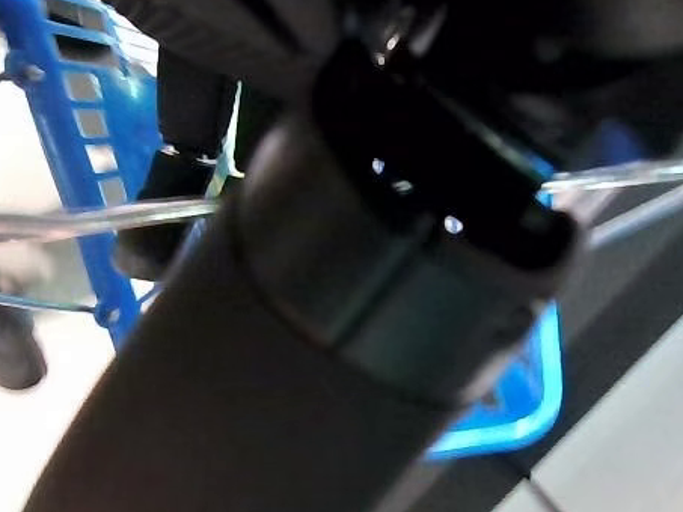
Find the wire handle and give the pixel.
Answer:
(632, 182)

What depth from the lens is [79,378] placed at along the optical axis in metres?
0.54

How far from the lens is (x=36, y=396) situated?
21.26 inches

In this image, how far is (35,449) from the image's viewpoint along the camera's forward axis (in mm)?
565

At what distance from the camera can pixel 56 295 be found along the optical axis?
1.638 ft

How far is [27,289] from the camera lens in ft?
1.61
